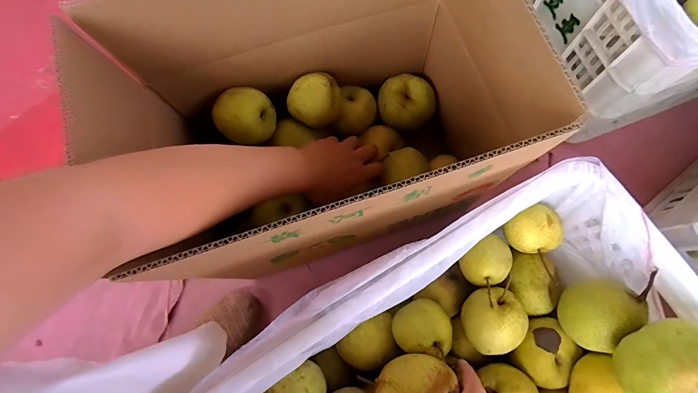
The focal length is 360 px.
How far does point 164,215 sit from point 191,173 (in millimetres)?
36

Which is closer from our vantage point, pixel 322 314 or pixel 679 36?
pixel 322 314

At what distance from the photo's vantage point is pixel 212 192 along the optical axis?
0.283 meters

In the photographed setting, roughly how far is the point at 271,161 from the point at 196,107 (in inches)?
9.18

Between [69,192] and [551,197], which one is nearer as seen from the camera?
[69,192]

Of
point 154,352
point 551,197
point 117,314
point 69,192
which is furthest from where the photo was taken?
point 117,314

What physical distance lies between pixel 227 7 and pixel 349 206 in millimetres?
263

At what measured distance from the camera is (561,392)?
16.20 inches

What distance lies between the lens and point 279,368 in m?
0.320

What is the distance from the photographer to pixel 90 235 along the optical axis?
0.707ft

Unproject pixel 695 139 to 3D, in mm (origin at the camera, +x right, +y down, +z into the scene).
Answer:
(635, -105, 625)

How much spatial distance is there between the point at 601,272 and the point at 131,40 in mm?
574

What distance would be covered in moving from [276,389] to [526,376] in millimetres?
275

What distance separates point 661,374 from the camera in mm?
283

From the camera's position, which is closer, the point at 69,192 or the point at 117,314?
the point at 69,192

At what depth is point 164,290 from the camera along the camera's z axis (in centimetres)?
63.2

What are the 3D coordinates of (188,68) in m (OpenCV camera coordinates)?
(-0.195, -0.157, 0.451)

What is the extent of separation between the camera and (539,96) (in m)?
0.321

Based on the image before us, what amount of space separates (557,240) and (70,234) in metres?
0.448

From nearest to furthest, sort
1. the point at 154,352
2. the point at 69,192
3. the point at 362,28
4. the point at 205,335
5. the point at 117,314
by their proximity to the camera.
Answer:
1. the point at 69,192
2. the point at 154,352
3. the point at 205,335
4. the point at 362,28
5. the point at 117,314

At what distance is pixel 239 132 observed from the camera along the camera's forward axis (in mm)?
483

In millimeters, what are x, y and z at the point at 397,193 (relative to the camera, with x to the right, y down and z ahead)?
(42, -3, 306)

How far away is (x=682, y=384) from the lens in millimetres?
277
